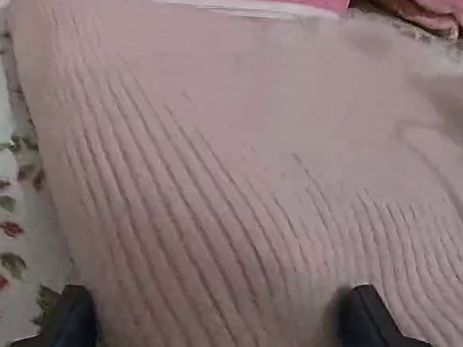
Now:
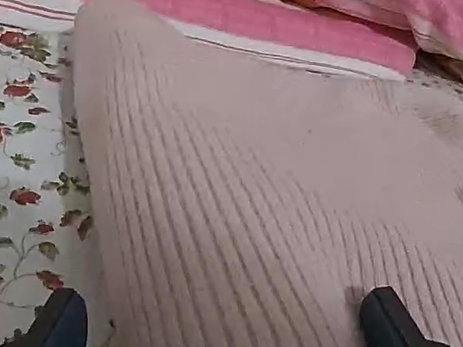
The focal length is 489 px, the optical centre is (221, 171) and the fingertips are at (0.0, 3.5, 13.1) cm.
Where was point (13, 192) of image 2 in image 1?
out of view
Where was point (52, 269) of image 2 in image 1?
[12, 219]
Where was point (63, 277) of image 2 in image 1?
[22, 227]
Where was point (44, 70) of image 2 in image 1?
out of view
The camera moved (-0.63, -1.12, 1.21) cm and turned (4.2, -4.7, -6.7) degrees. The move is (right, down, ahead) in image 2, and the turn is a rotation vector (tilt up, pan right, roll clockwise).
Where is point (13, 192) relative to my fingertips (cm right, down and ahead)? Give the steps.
In image 1: out of view, so can't triangulate
Depth ≈ 17.2 cm
Right of the camera ≈ -7.8 cm
Down from the camera ≈ 0.8 cm
Offset = (right, down, depth) − fingertips = (-7.8, 0.8, 17.2) − (0.0, 3.5, 13.1) = (-7.8, -2.7, 4.1) cm
Between the fingers? no
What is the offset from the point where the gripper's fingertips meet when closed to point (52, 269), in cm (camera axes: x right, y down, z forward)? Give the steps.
In image 1: (12, 219)
Lens distortion: too large to triangulate
Depth ≈ 15.0 cm
Right of the camera ≈ -5.5 cm
Down from the camera ≈ 3.2 cm
Offset = (right, down, depth) − fingertips = (-5.5, 3.2, 15.0) − (0.0, 3.5, 13.1) = (-5.5, -0.3, 1.9) cm
Between the fingers? no
